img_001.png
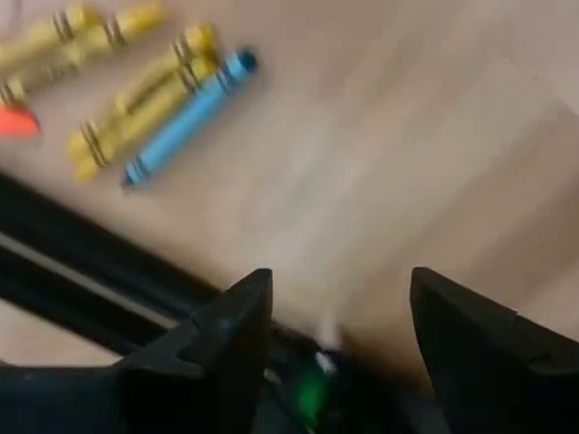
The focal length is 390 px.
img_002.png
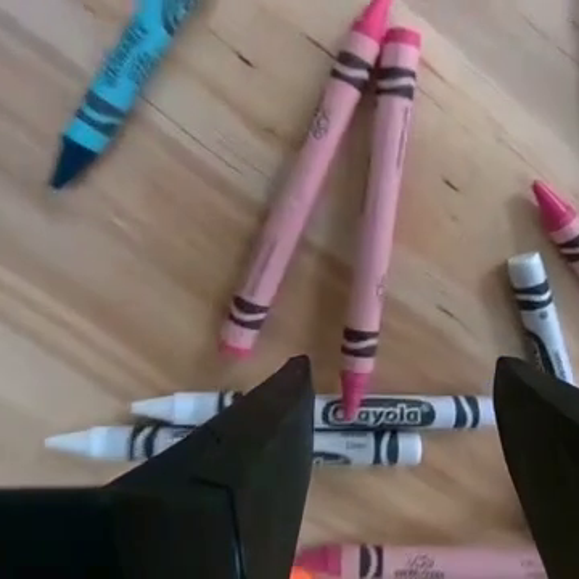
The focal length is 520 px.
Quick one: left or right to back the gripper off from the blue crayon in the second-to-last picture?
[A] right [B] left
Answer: [A]
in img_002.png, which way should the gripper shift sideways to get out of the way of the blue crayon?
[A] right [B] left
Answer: [A]
